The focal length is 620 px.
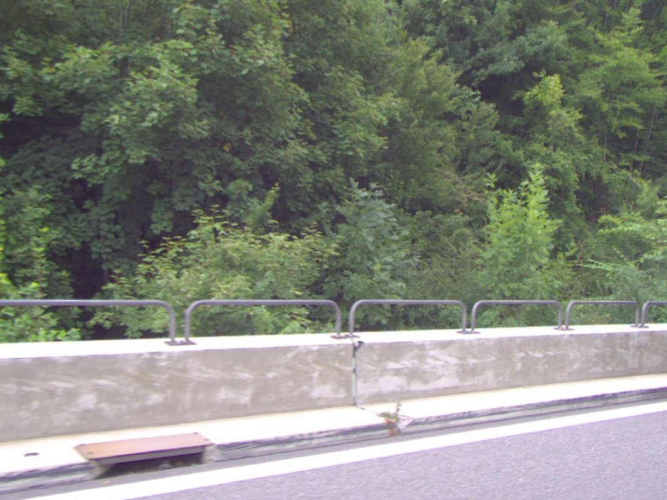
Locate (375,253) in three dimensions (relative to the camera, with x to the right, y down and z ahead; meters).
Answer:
(0.90, 0.09, 14.09)

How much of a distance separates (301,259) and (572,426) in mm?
4518

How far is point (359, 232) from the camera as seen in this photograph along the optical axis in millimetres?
13640

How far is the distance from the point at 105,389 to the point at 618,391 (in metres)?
5.83

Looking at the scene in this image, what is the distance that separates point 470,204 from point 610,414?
1581 cm

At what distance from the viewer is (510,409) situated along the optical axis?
744 centimetres

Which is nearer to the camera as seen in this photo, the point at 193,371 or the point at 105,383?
the point at 105,383

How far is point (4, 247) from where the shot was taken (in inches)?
415

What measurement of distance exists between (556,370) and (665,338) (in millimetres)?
1996

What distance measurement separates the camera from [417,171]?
760 inches

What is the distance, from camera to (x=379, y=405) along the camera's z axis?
6740 mm

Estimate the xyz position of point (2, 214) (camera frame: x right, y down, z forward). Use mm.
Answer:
(-6136, -654, 10801)

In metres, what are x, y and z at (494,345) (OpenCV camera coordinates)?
(2.05, 1.20, 8.35)

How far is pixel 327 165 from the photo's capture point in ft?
53.0

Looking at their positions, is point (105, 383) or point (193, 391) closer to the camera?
point (105, 383)

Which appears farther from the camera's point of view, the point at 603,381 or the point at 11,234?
the point at 11,234

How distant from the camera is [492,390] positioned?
7.87 meters

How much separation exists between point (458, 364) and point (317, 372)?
2.17 meters

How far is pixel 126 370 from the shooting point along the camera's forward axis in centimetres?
526

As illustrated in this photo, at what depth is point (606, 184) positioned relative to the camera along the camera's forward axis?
27.8m

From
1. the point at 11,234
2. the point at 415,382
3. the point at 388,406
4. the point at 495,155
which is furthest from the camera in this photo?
the point at 495,155

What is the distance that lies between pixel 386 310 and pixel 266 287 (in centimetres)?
474

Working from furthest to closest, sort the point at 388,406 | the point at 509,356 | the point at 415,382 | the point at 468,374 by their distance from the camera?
the point at 509,356, the point at 468,374, the point at 415,382, the point at 388,406
